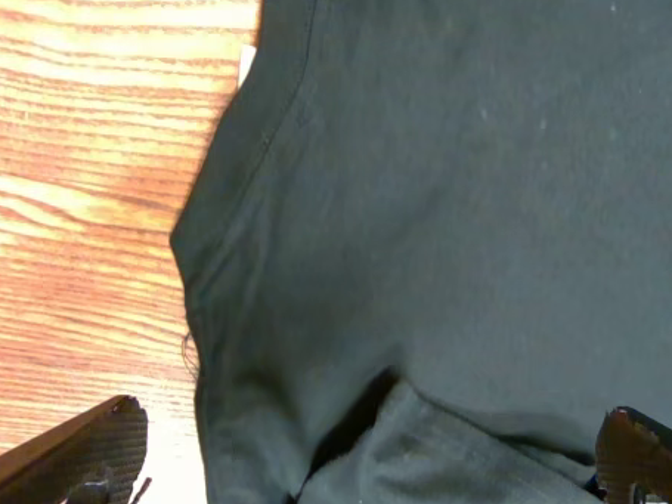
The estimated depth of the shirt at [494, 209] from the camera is 21.9 centimetres.
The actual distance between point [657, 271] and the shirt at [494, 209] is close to 9.8 centimetres.
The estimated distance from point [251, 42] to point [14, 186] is 11.2 centimetres.
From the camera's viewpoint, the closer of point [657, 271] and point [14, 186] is point [14, 186].
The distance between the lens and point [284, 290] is 22.0 centimetres.
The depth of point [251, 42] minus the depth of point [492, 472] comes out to -5.4 centimetres.
